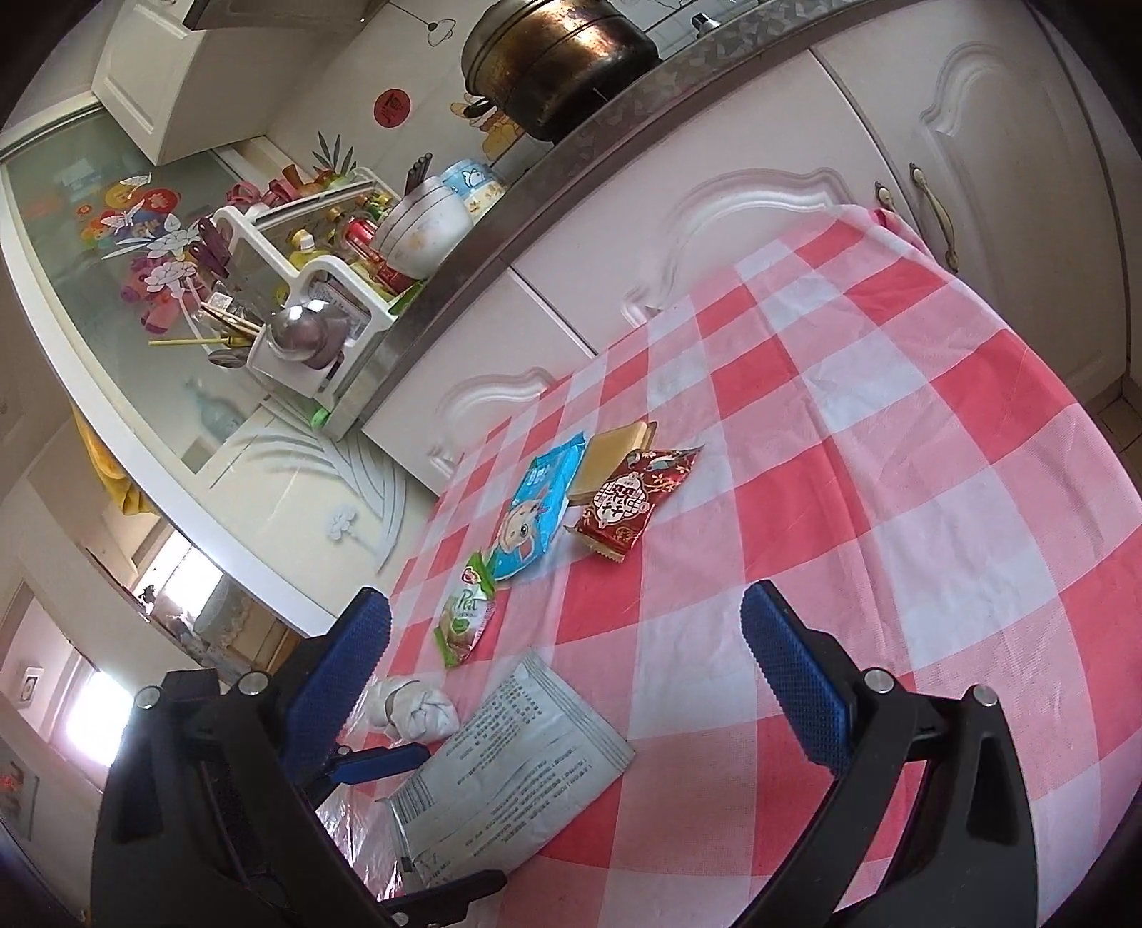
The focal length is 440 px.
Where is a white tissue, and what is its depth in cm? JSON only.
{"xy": [406, 707], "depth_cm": 22.2}
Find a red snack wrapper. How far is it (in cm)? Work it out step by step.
Position in the image: (616, 517)
Edge pixels: (591, 549), (668, 450)
Size in pixels = √((668 - 591)² + (549 - 450)²) = 125 px
Real size ≈ 7.1 cm
Depth = focal length · real size / size in pixels = 440 · 7.1 / 125 = 25.0 cm
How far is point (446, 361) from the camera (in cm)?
55.6
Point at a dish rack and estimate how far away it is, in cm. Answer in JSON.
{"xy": [327, 278], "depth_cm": 50.5}
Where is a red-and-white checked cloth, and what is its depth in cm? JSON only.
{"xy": [893, 462], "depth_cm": 13.8}
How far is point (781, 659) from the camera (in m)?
0.084
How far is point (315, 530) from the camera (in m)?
0.647
